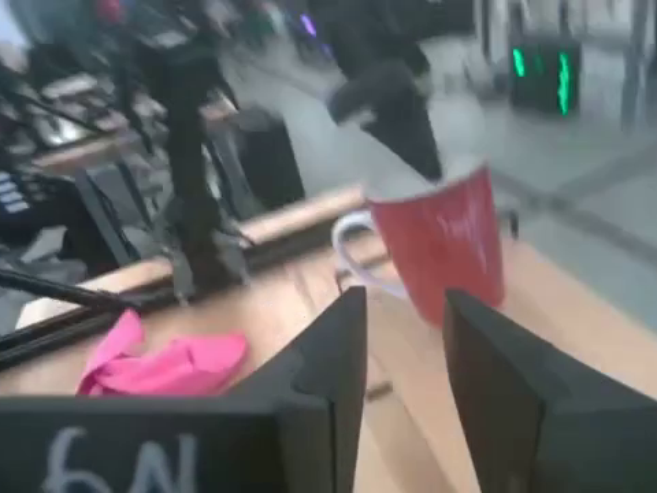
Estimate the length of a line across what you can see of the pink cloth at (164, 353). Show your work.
Actual size ≈ 20.2 cm
Opposite edges: (93, 353), (244, 353)
Apparent size = 244 - 93 = 151 px
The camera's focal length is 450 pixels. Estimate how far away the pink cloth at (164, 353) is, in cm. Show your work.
Depth = focal length * actual size / apparent size = 450 * 20.2 / 151 = 60.2 cm
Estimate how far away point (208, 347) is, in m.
0.624
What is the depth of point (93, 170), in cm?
190.4
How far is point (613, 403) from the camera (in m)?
0.059
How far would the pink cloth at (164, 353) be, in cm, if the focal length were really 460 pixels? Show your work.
Depth = focal length * actual size / apparent size = 460 * 20.2 / 151 = 61.5 cm
